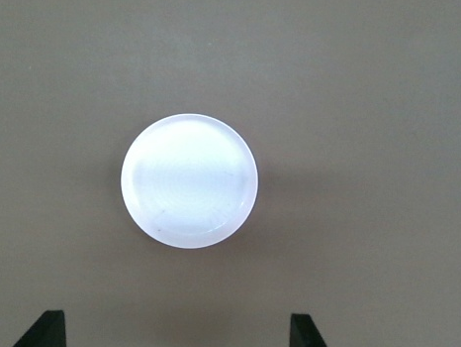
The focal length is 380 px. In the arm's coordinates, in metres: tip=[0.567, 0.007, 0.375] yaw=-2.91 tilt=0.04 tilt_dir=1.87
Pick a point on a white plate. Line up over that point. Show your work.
White plate: at (189, 181)
Spot straight below the gripper: (195, 183)
Error right in the image ~ -0.009 m
Error up in the image ~ 0.003 m
Image right, in the arm's axes = (cos(yaw), sin(yaw)) = (cos(-2.91), sin(-2.91)) = (-0.973, -0.230)
Image up, in the arm's axes = (-sin(yaw), cos(yaw)) = (0.230, -0.973)
Move = error right * image right + error up * image up = -0.009 * (-0.973, -0.230) + 0.003 * (0.230, -0.973) = (0.009, -0.001) m
New position = tip + move = (0.567, 0.007) + (0.009, -0.001) = (0.576, 0.006) m
Length of the move = sqrt(0.009**2 + (-0.001)**2) = 0.009 m
Lined up before moving (within 0.02 m)? 0.009 < 0.02, so yes
